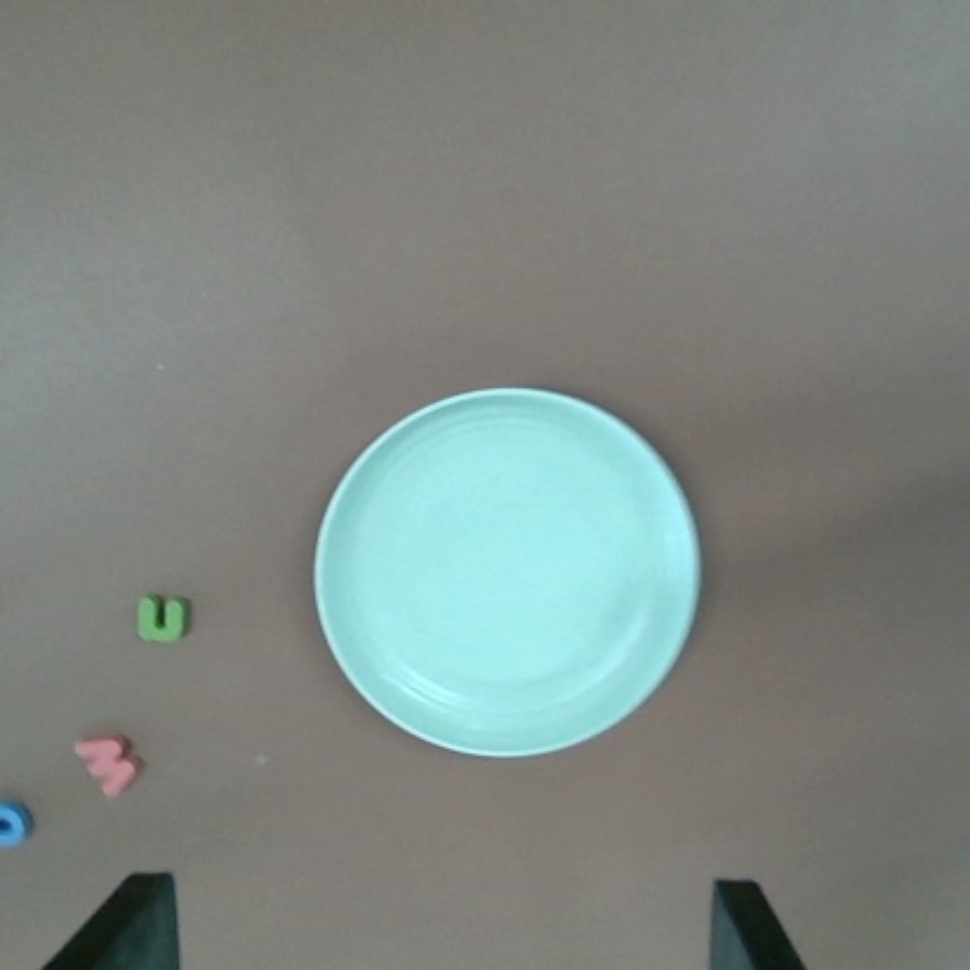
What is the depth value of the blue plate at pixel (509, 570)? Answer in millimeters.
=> Approximately 493 mm
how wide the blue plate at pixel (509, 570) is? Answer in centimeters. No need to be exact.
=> Approximately 20 cm
